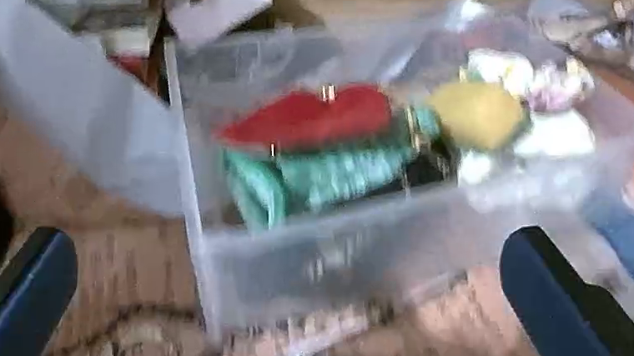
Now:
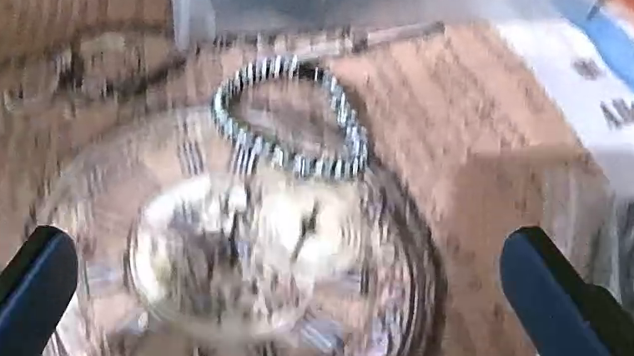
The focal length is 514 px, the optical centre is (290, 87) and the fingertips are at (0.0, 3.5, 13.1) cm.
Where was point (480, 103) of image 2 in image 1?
out of view
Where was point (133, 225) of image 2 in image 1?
out of view
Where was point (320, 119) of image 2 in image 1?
out of view
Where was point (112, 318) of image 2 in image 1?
out of view
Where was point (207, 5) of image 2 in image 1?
[235, 298]
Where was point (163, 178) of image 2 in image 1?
out of view
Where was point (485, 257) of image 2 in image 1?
out of view
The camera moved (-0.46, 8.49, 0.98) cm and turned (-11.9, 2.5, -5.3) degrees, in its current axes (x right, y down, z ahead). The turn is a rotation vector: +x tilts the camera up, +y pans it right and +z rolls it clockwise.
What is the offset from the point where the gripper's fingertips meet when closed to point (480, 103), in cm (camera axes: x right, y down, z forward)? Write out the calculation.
Match in image 1: out of view, so can't triangulate
Depth ≈ 21.7 cm
Right of the camera ≈ 8.5 cm
Down from the camera ≈ 0.7 cm
From the fingertips = (right, down, depth) - fingertips = (8.5, 0.7, 21.7) - (0.0, 3.5, 13.1) = (8.5, -2.8, 8.6) cm
If I closed now, would that point be between the fingertips? no
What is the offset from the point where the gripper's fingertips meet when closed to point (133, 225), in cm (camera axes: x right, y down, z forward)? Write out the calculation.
Match in image 1: out of view, so can't triangulate
Depth ≈ 15.6 cm
Right of the camera ≈ -5.0 cm
Down from the camera ≈ 4.5 cm
From the fingertips = (right, down, depth) - fingertips = (-5.0, 4.5, 15.6) - (0.0, 3.5, 13.1) = (-5.0, 1.0, 2.5) cm
If I closed now, would that point be between the fingertips? no
